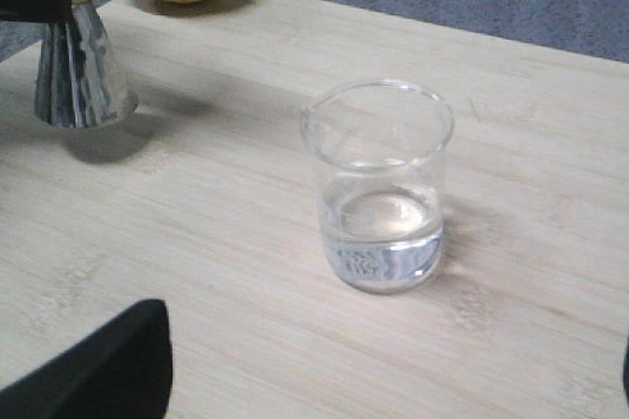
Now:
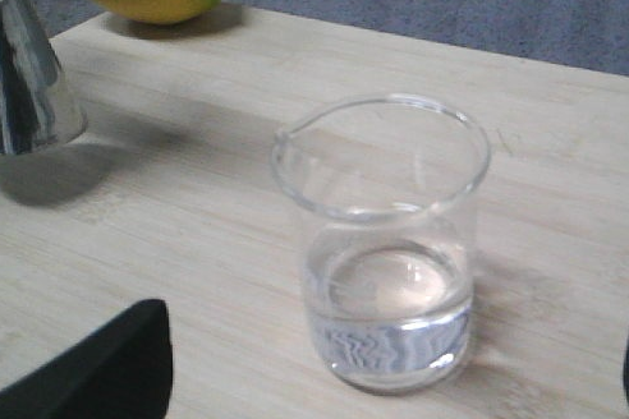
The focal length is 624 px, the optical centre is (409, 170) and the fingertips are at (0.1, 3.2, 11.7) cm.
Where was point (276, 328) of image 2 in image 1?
[299, 250]
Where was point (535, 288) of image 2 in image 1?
[490, 221]
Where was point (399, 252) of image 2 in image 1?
[389, 195]
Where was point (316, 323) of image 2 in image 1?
[330, 244]
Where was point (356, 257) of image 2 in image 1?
[358, 198]
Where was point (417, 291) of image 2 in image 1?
[402, 222]
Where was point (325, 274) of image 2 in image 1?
[337, 208]
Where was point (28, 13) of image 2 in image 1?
[95, 15]
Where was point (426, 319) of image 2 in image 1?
[408, 243]
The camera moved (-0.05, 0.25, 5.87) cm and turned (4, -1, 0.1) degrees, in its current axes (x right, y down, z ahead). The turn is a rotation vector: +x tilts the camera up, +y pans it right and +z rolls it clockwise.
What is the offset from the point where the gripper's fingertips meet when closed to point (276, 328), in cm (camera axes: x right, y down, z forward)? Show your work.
Match in image 1: (299, 250)
Lens distortion: small
With the camera's turn undone = (299, 250) rotated by (-4, 1, -0.1) degrees = (309, 295)
Disparity in x = 309 - 276 = 33 px
Pixels from centre = 309 - 409 = -100 px
Depth = (focal length * move right - pixels from centre * move ahead) / disparity = (624 * (-0.05) - (-100) * 5.87) / 33 = (-31.2 - (-587)) / 33 = 555.8 / 33 = 16.8 cm
Right of the camera = (x - centre x) * depth / focal length = (276 - 409) * 16.8 / 624 = -3.6 cm
Down from the camera = (y - centre y) * depth / focal length = (328 - 170) * 16.8 / 624 = 4.3 cm
From the fingertips = (right, down, depth) - fingertips = (-3.6, 4.3, 16.8) - (0.1, 3.2, 11.7) = (-3.7, 1.1, 5.1) cm
Between the fingers? no
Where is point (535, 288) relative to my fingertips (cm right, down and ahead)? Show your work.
Match in image 1: (490, 221)
Lens distortion: small
With the camera's turn undone = (490, 221) rotated by (-4, 1, -0.1) degrees = (502, 265)
Disparity in x = 502 - 535 = -33 px
Pixels from centre = 502 - 409 = 93 px
Depth = (focal length * move right - pixels from centre * move ahead) / disparity = (624 * (-0.05) - 93 * 5.87) / (-33) = (-31.2 - 545.91) / (-33) = -577.11 / (-33) = 17.5 cm
Right of the camera = (x - centre x) * depth / focal length = (535 - 409) * 17.5 / 624 = 3.5 cm
Down from the camera = (y - centre y) * depth / focal length = (288 - 170) * 17.5 / 624 = 3.3 cm
From the fingertips = (right, down, depth) - fingertips = (3.5, 3.3, 17.5) - (0.1, 3.2, 11.7) = (3.4, 0.1, 5.8) cm
Between the fingers? no
